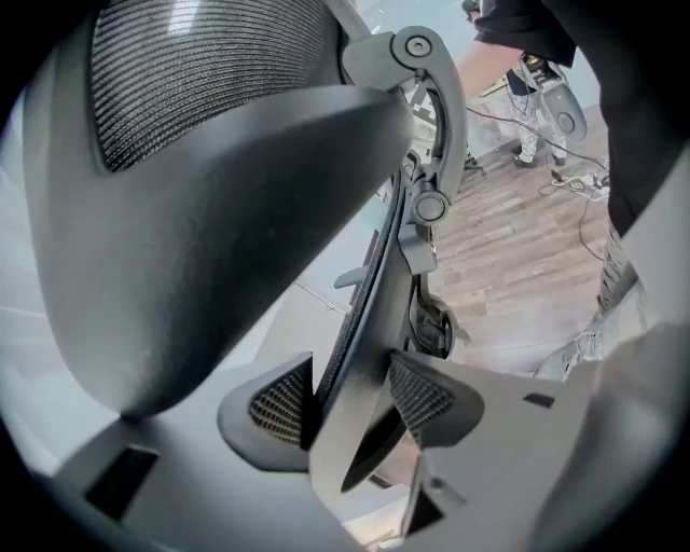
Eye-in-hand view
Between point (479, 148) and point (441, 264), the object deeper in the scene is point (479, 148).
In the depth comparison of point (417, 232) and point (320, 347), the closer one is point (417, 232).
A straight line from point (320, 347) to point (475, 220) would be 1703 millimeters long.
